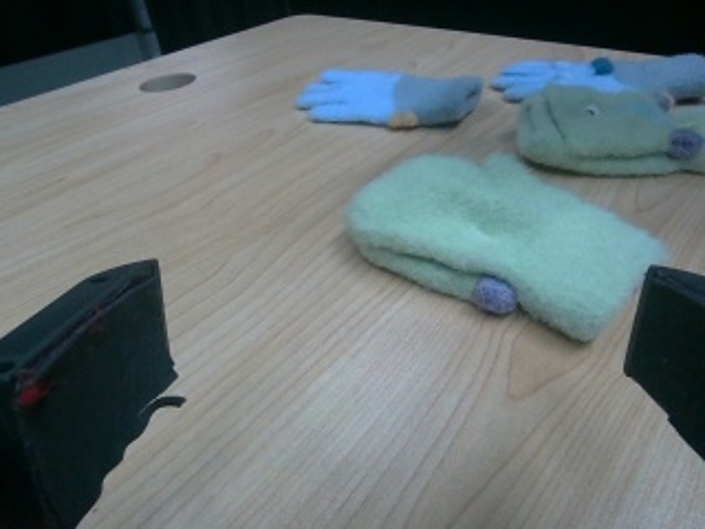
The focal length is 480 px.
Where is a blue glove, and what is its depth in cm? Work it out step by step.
Position in the image: (393, 100)
Endpoints: (303, 93), (477, 105)
Size in pixels = sqrt((477 - 303)^2 + (105 - 93)^2) = 174 px
Physical size ≈ 12.7 cm
Depth = focal length * physical size / size in pixels = 480 * 12.7 / 174 = 35.0 cm
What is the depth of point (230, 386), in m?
0.16
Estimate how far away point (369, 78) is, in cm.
35.6
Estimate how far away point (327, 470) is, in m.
0.13
